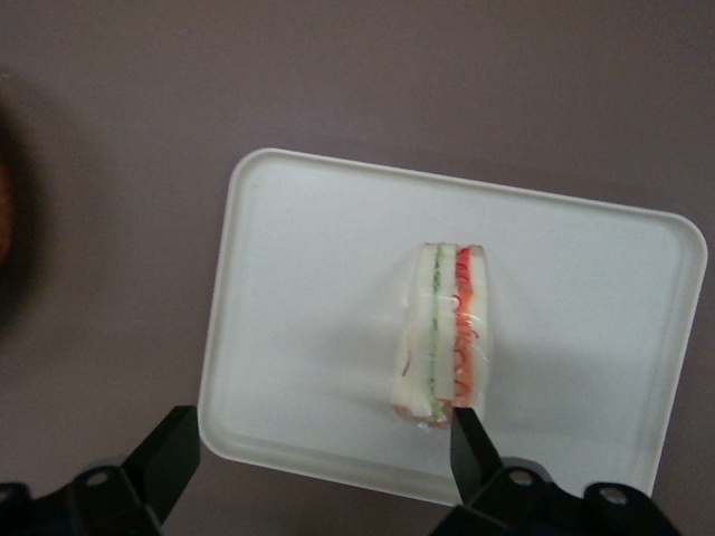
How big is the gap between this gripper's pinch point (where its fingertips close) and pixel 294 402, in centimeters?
22.1

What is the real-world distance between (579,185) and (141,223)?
36.6cm

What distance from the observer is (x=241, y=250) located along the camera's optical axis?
367 millimetres

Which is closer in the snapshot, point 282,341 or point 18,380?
point 282,341

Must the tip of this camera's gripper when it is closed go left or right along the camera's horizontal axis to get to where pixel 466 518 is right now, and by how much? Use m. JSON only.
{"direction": "right", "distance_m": 0.033}

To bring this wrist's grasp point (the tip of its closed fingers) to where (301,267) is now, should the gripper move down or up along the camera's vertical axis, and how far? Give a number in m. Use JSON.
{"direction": "up", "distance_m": 0.058}

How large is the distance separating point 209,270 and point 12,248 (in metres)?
0.182

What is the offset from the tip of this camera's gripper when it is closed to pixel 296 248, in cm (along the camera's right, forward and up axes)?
(-4.1, 20.0, 7.4)

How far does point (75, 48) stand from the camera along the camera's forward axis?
1.214 feet

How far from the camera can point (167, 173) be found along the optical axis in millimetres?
370

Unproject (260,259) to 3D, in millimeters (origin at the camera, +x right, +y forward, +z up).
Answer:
(-84, 366, 12)

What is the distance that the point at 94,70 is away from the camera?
1.213 ft

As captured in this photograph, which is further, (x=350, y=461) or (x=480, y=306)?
(x=350, y=461)

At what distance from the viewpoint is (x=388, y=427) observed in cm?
36.7

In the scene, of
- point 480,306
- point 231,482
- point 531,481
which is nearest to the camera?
point 531,481

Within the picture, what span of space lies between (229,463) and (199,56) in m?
0.353

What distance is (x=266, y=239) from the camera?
36.5 cm

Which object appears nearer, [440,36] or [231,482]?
[440,36]

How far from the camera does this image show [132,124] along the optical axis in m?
0.370

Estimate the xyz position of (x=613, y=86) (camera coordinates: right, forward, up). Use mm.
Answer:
(197, 335, 146)

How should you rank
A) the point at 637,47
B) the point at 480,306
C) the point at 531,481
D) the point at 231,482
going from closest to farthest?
the point at 531,481 < the point at 480,306 < the point at 637,47 < the point at 231,482

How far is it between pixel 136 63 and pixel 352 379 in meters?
0.325

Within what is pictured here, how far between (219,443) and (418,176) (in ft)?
0.933

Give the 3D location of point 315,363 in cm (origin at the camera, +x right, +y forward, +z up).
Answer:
(-3.8, 36.8, -7.6)

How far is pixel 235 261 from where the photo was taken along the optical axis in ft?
1.208

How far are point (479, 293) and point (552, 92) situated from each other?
172 millimetres

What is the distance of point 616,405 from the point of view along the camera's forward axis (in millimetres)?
350
